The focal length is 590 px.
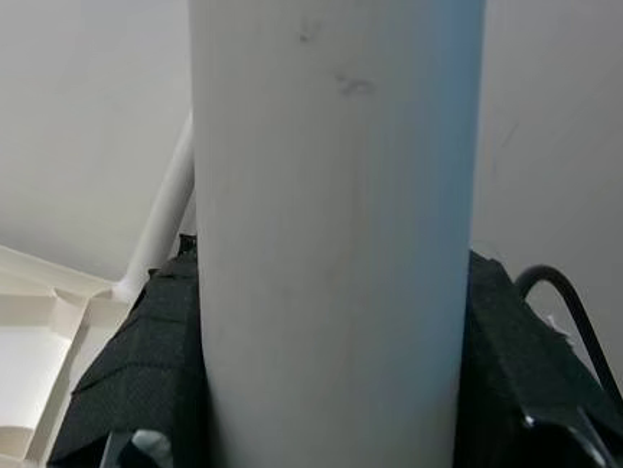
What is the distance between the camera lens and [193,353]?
0.222 ft

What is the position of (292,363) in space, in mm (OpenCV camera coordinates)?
(-2, 13, 61)

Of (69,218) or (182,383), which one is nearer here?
(182,383)

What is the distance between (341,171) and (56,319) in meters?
0.572

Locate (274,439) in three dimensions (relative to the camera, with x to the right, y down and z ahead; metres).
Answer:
(-0.004, 0.022, 0.064)

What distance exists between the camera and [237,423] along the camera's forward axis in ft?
0.216

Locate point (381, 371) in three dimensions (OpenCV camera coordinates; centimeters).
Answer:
(0.7, 1.4, 6.2)

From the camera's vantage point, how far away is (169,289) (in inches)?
2.97

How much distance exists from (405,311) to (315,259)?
0.037 feet

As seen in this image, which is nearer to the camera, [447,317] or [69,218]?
[447,317]

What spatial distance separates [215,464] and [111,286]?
63.6cm

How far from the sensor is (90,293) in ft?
2.064

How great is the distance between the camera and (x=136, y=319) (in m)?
0.071

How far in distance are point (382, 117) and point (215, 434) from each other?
4.0 centimetres

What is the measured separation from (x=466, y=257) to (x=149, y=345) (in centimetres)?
3.7

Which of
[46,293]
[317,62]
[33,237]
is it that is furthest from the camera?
[33,237]

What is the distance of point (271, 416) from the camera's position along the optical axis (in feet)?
0.208

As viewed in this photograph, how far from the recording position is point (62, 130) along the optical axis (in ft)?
2.141

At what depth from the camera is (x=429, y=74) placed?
0.058 meters

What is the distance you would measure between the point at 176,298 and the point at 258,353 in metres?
0.017

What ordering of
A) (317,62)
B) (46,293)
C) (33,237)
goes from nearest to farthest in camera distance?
1. (317,62)
2. (46,293)
3. (33,237)

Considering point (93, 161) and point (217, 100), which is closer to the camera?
point (217, 100)

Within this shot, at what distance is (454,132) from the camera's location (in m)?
0.061
